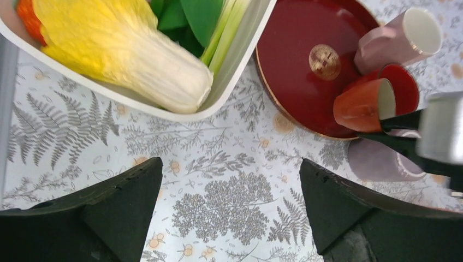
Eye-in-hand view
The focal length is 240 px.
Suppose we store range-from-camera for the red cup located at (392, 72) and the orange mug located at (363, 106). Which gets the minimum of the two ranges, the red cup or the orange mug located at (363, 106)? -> The orange mug.
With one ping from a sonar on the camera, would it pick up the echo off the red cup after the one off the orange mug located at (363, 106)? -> Yes.
